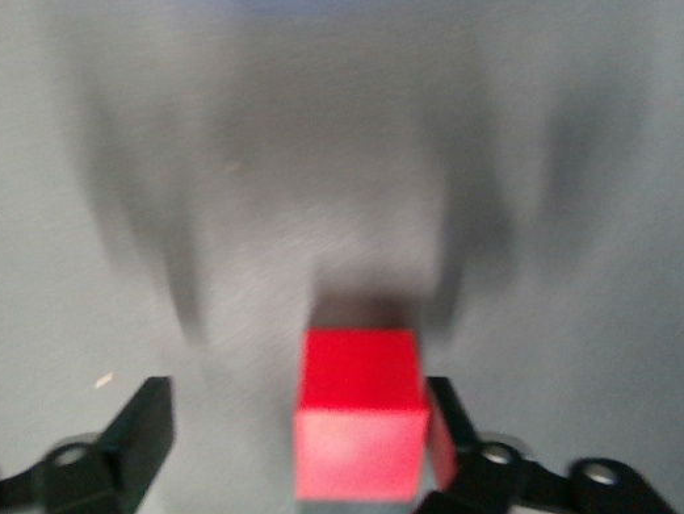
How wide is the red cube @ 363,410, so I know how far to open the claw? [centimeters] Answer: To grasp the red cube @ 363,410, the gripper must open about 3.3 cm.
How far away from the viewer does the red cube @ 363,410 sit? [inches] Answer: The distance from the camera to the red cube @ 363,410 is 5.1 in.
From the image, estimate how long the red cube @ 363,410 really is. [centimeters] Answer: The estimated length of the red cube @ 363,410 is 4.7 cm.
